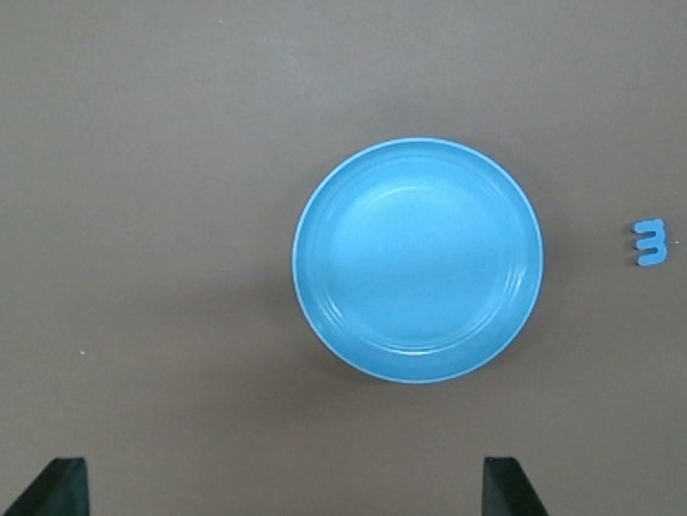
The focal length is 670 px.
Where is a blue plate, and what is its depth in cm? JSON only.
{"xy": [418, 242], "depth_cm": 54.4}
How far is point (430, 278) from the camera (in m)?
0.55
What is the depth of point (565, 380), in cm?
56.0
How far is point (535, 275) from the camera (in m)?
0.53
